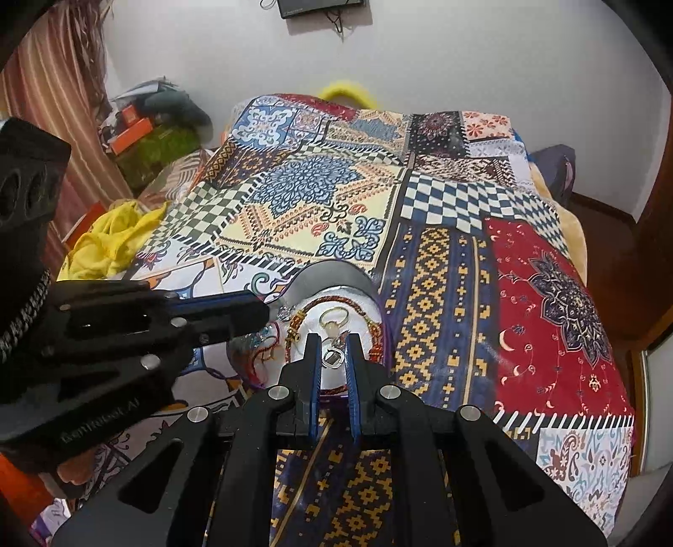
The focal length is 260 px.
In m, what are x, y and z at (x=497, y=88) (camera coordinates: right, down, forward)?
(0.812, -0.909, 0.791)

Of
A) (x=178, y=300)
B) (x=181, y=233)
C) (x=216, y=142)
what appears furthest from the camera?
(x=216, y=142)

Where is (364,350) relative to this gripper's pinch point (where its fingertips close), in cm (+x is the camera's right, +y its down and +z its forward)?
(1.9, 0.3, 0.9)

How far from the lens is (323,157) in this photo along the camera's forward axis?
0.325m

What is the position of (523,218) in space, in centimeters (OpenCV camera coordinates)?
(22.1, -6.8, 22.8)

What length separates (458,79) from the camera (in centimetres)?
84.3

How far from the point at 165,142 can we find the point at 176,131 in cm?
11.3

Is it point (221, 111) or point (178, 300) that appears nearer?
point (178, 300)

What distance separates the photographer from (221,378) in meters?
0.173

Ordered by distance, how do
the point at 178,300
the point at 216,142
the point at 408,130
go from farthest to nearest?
the point at 216,142, the point at 408,130, the point at 178,300

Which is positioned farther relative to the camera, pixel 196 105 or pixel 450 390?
pixel 196 105

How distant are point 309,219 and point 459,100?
125.0 centimetres

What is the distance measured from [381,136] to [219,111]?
1347 mm

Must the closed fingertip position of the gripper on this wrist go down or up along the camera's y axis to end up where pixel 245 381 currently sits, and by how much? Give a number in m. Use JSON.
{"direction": "down", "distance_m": 0.026}

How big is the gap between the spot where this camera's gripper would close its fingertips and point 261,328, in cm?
3.7

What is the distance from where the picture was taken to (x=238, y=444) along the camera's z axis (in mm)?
56

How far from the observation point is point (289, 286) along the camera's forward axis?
177mm

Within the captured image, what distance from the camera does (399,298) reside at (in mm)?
181

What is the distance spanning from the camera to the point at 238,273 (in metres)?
0.232

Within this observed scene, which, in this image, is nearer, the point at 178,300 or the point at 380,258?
the point at 178,300

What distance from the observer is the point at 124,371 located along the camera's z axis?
6.1cm

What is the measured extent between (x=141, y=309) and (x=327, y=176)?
24.3cm

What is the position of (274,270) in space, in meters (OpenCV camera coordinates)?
(-0.048, -0.007, 0.230)

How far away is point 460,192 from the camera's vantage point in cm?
25.6

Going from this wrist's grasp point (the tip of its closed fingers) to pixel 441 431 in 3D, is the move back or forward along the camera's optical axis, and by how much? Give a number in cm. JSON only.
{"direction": "back", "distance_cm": 6.6}

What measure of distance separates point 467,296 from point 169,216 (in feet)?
1.585

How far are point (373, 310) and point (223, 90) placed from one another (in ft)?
5.570
